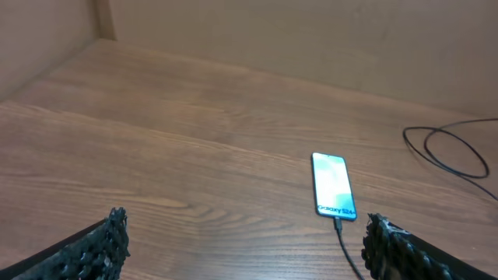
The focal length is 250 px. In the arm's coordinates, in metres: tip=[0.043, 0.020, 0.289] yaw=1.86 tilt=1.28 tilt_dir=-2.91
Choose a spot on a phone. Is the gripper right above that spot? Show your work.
Phone: at (334, 199)
Spot straight below the gripper: below the image
Gap right in the image: about 0.223 m
Gap up in the image: about 0.229 m
Image right, in the arm's axes = (cos(yaw), sin(yaw)) = (cos(1.86), sin(1.86)) = (-0.285, 0.958)
Image up, in the arm's axes = (-sin(yaw), cos(yaw)) = (-0.958, -0.285)
Move = gap right * image right + gap up * image up = 0.223 * (-0.285, 0.958) + 0.229 * (-0.958, -0.285) = (-0.283, 0.148) m
Target = tip + move = (0.043, 0.020) + (-0.283, 0.148) = (-0.240, 0.168) m
Distance to move = sqrt((-0.283)^2 + 0.148^2) = 0.319 m
Lined up (within 0.02 m)? 0.319 >= 0.02, so no
